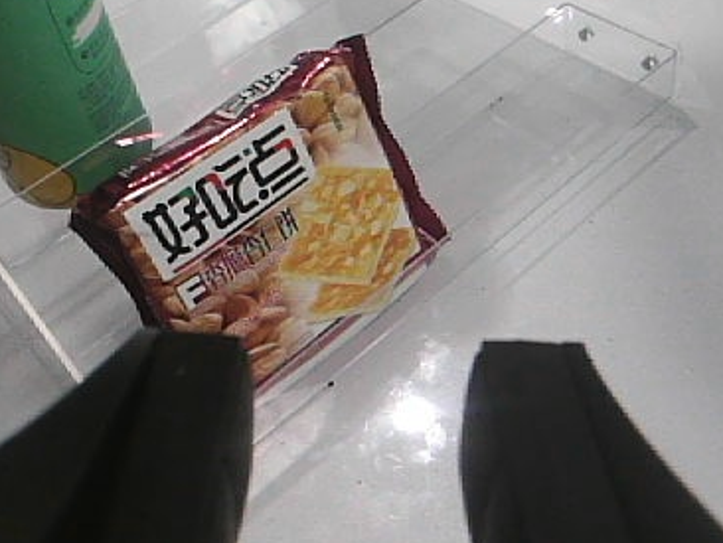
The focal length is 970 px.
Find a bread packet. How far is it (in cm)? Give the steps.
Pixel: (279, 222)
Edge pixels: (142, 314), (396, 141)
Size in pixels = sqrt((396 - 142)^2 + (314 - 141)^2) = 307 px
Actual size ≈ 13.6 cm
Distance = focal length * actual size / size in pixels = 970 * 13.6 / 307 = 43.0 cm
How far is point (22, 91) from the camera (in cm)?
36.6
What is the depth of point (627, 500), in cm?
8.5
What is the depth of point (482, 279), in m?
0.480
